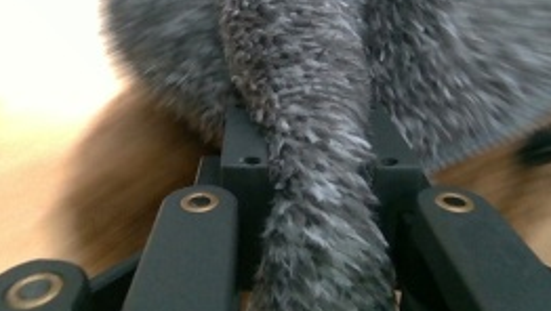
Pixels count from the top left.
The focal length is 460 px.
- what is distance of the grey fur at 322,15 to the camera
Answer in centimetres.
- The grey fur at 322,15 sits about 9.6 cm away.
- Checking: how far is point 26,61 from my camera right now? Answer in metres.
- Around 0.316 m.
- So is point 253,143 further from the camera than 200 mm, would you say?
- no
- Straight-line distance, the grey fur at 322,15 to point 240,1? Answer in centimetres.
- Around 1.8 cm, point to point.
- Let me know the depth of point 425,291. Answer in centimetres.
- About 7.6 cm from the camera.
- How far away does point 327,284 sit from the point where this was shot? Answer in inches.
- Depth: 3.0 in.
